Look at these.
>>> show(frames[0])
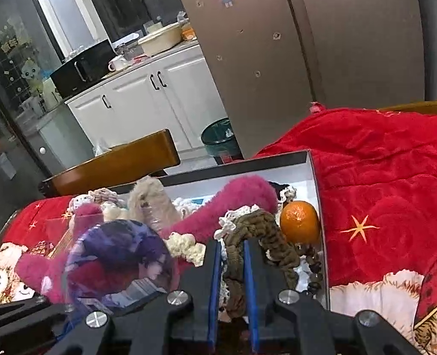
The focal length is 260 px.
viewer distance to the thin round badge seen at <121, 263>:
0.110 meters.
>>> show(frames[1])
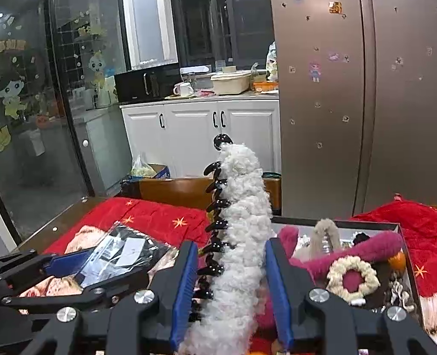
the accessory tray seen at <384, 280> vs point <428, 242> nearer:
The accessory tray seen at <384, 280>.
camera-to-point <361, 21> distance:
0.820 meters.
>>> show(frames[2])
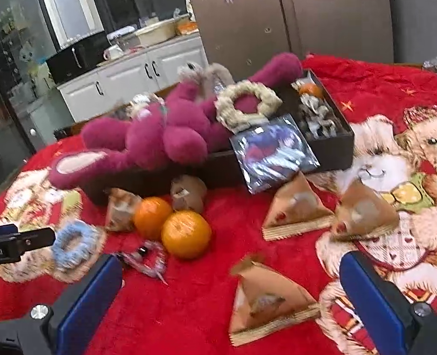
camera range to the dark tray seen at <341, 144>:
0.223 meters.
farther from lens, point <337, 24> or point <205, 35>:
Point <205, 35>.
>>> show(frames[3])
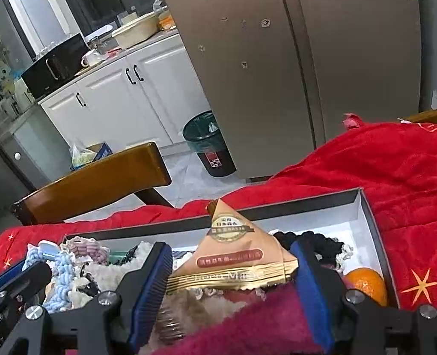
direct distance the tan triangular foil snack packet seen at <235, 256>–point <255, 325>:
0.035 meters.
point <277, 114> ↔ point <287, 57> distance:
0.250 meters.
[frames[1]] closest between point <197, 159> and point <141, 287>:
Point <141, 287>.
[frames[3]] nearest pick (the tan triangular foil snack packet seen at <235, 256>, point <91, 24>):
The tan triangular foil snack packet seen at <235, 256>.
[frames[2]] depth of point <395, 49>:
0.974 meters.
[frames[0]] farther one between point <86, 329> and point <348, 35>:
Point <348, 35>.
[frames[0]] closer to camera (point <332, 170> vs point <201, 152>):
Point <332, 170>.
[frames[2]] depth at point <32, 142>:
1.654 meters.
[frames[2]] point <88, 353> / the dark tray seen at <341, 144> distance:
0.285 meters.
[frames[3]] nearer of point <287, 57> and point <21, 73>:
Point <287, 57>.
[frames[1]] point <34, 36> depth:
1.273 meters.
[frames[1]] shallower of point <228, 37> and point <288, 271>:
Point <288, 271>.
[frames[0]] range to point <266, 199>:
0.164 meters.
